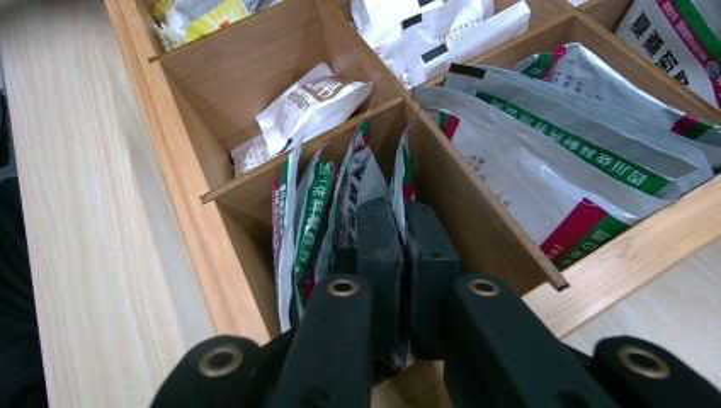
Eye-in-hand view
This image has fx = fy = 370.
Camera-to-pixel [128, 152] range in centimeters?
21.7
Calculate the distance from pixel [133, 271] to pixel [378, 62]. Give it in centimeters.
15.5
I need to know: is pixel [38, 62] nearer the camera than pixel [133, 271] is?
nope
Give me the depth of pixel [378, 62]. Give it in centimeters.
12.6
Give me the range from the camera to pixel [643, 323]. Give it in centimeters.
14.9
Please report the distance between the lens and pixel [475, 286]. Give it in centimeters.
7.0
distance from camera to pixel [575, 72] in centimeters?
12.3
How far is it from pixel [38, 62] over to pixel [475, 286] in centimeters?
33.6
